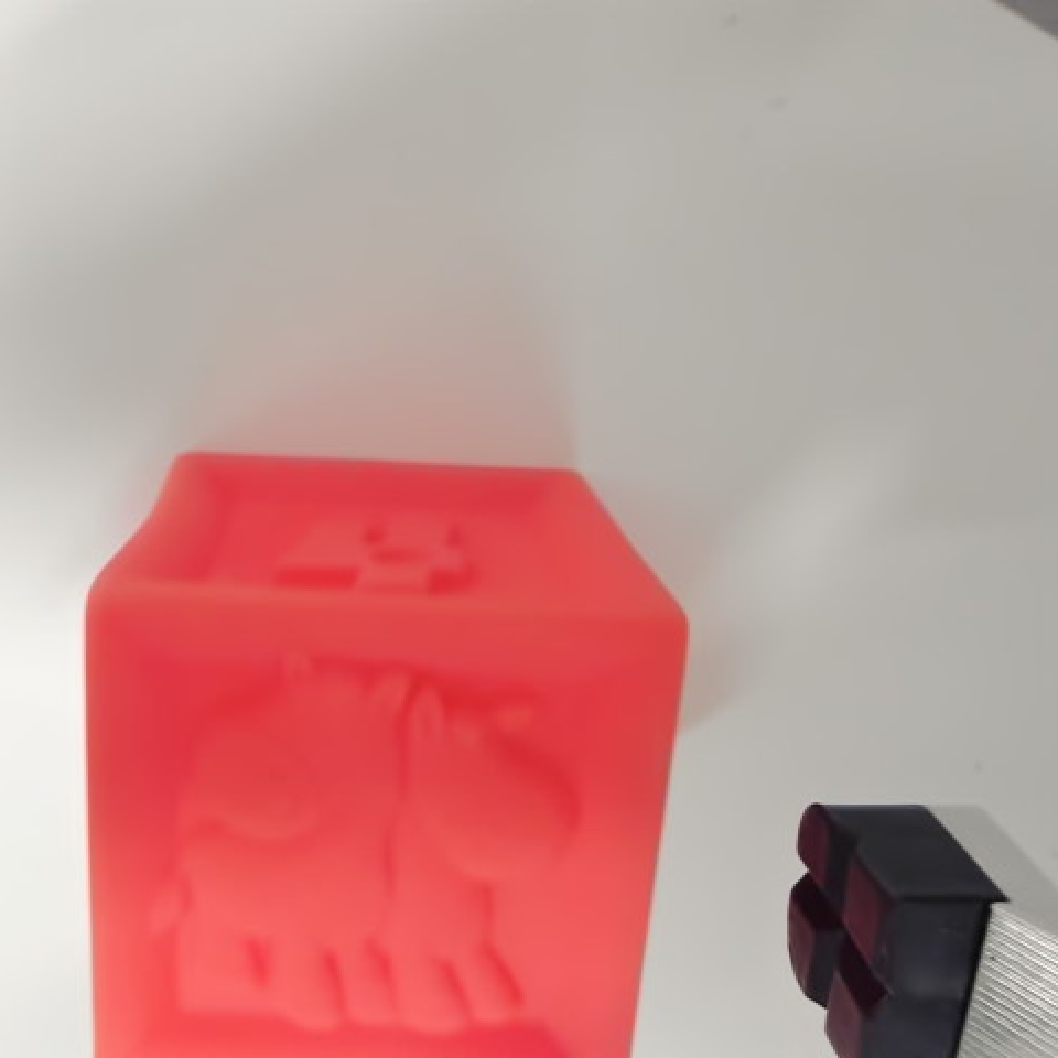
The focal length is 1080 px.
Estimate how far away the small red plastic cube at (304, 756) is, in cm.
10.2
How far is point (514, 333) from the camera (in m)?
0.140
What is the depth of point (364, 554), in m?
0.116
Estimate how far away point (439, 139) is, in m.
0.133
